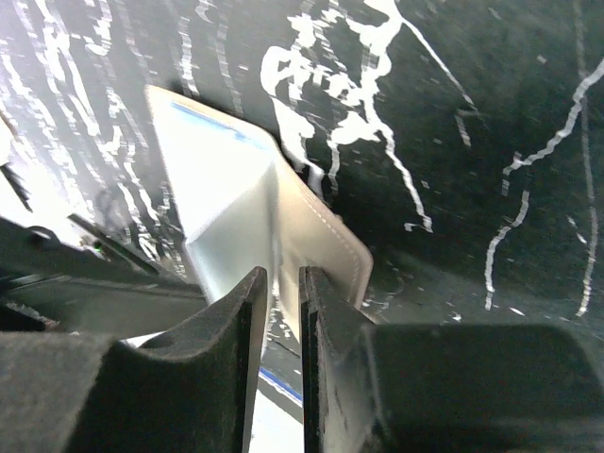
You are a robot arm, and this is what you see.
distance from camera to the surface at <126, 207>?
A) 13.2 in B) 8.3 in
A
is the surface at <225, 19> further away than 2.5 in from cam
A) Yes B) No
A
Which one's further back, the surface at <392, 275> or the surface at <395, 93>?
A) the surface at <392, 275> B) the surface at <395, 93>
A
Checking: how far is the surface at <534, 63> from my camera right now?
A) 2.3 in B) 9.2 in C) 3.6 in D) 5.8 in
C
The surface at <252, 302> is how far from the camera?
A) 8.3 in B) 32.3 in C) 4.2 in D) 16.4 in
C
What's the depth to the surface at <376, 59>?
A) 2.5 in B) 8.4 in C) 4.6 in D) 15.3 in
C
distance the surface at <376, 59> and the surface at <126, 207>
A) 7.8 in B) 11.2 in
B
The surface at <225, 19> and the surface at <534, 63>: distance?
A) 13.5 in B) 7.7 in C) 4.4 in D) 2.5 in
C
